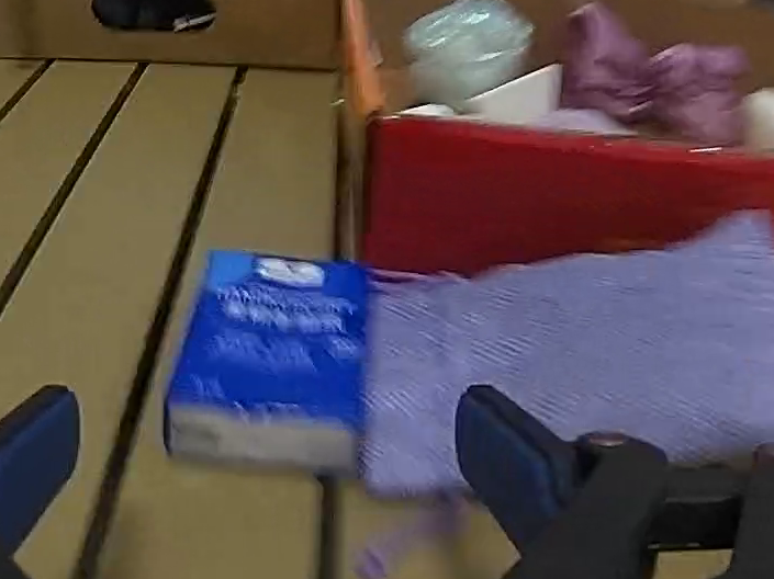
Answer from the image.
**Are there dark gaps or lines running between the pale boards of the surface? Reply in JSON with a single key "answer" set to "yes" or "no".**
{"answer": "yes"}

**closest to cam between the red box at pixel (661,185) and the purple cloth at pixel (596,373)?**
purple cloth

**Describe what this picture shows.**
A robot gripper's dark fingers reach over a pale slatted surface holding a blue packet and a purple cloth, beside a red-sided box with assorted items inside.

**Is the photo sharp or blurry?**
It is blurry, as if the camera was moving.

